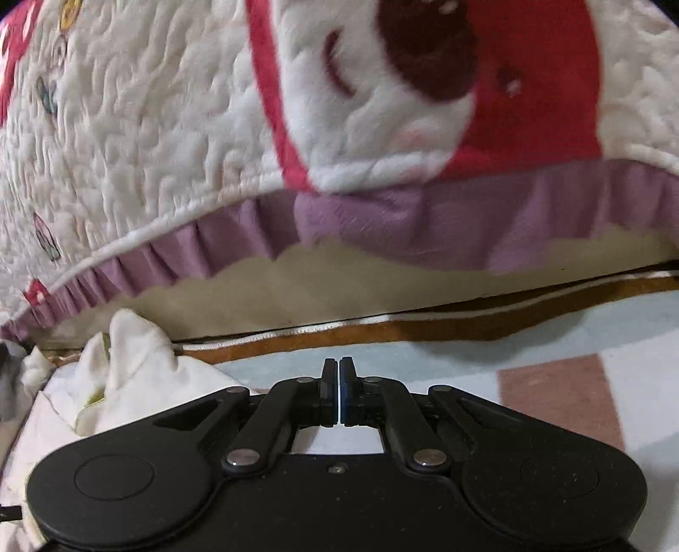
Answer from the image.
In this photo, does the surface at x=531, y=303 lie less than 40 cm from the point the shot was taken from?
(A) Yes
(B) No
A
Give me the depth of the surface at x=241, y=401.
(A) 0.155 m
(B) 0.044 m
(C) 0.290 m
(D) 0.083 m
D
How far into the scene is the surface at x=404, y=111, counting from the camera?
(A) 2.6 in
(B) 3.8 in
B
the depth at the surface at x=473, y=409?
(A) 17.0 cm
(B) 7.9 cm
B
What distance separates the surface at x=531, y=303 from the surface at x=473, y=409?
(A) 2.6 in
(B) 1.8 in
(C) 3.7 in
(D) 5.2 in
D
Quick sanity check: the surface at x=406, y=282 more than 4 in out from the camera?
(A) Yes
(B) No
A
